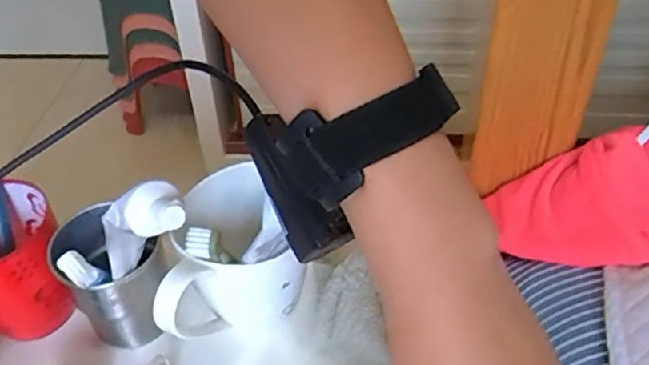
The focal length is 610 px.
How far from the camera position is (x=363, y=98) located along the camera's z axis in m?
0.23

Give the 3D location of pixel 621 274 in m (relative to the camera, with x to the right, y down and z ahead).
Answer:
(0.222, 0.069, 0.474)

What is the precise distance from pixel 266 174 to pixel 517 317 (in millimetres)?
126

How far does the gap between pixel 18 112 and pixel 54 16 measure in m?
0.33

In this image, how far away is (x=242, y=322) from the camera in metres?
0.44

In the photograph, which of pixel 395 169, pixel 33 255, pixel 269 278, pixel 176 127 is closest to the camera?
pixel 395 169

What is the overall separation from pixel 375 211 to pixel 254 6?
0.290 ft

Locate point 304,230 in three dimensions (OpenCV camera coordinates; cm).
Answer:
(-1.0, 2.2, 28.0)

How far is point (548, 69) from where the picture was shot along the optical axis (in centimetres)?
49.7

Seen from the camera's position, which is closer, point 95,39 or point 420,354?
point 420,354

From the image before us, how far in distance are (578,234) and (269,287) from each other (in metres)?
0.25

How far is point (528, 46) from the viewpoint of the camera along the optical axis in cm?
49.3

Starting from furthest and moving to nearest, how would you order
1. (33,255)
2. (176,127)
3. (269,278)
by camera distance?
(176,127) > (269,278) > (33,255)

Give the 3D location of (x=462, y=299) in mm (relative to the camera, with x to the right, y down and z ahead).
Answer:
(52, 45, 236)

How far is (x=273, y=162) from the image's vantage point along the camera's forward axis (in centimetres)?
28.2

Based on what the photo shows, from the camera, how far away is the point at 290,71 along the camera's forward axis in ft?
0.75

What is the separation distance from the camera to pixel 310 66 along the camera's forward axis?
225 millimetres

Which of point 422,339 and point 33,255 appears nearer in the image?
point 422,339

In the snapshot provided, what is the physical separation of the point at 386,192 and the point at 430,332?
58 millimetres

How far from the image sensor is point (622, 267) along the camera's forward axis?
479 mm

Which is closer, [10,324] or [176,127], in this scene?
[10,324]

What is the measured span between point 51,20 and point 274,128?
1.53 metres

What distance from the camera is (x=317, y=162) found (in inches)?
9.18
